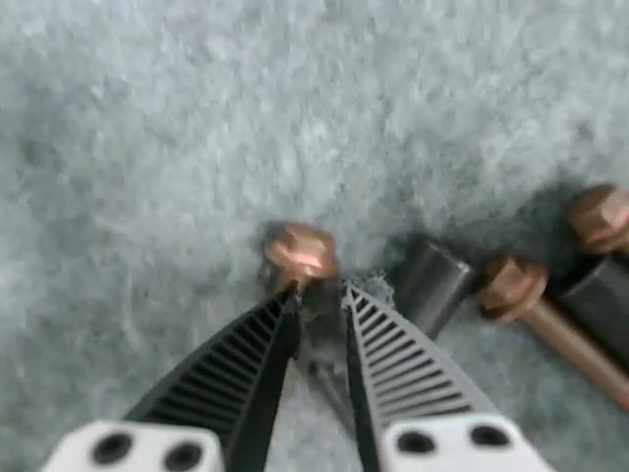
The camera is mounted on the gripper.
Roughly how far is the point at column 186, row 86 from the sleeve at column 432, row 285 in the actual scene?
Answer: 3.5 inches
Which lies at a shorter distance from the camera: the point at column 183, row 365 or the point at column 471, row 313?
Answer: the point at column 183, row 365
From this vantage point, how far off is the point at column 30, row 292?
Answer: 5.7 inches
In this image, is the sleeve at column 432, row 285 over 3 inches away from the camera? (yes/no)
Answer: yes
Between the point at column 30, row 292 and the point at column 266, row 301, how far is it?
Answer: 3.3 inches
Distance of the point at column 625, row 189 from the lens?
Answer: 4.4 inches
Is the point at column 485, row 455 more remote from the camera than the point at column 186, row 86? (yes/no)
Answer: no
